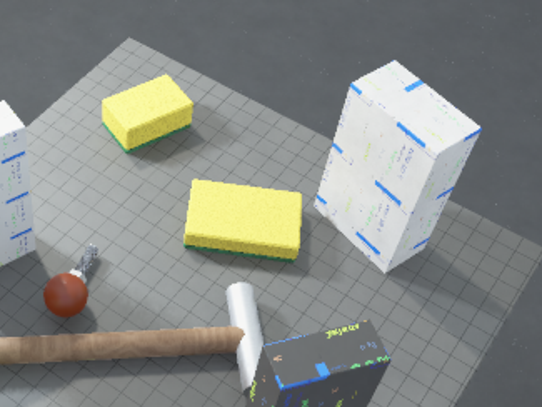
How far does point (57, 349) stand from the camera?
32.00 inches

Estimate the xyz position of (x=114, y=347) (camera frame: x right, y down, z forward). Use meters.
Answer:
(-0.142, 0.132, 0.824)

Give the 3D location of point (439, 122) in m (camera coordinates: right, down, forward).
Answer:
(0.144, -0.070, 0.847)

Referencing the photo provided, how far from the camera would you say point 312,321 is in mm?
906

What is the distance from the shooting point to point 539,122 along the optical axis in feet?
6.88

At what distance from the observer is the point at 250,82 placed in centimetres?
205.8

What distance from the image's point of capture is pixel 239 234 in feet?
3.04

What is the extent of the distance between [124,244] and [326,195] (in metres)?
0.21

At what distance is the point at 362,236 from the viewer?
0.96 meters

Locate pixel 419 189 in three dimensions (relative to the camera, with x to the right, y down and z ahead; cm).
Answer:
(13.0, -1.2, 86.0)

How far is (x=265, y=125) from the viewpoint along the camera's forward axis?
3.502ft

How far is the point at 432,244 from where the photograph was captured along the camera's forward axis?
990mm

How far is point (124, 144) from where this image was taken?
100.1 centimetres
